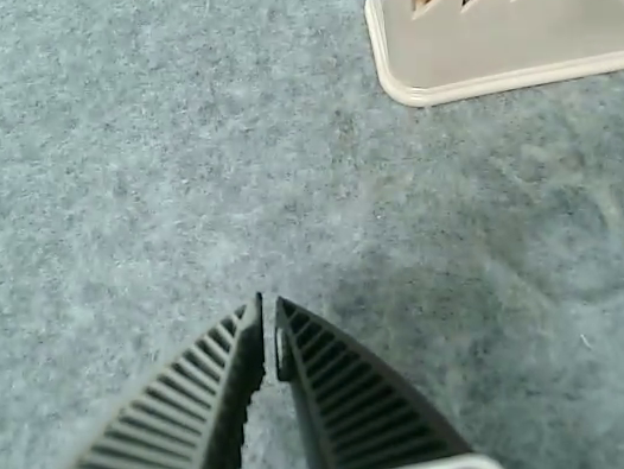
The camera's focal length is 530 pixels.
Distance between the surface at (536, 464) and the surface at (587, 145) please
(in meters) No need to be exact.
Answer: Straight line: 0.11 m.
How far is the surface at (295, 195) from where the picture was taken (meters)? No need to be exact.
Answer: The depth is 0.20 m.
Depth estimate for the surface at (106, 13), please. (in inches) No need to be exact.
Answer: The surface at (106, 13) sits about 10 in away.
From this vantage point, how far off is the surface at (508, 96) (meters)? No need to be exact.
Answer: I'd estimate 0.20 m.
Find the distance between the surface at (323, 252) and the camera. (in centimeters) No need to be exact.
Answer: Close to 19 cm.
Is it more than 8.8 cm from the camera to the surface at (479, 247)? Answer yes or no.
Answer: yes
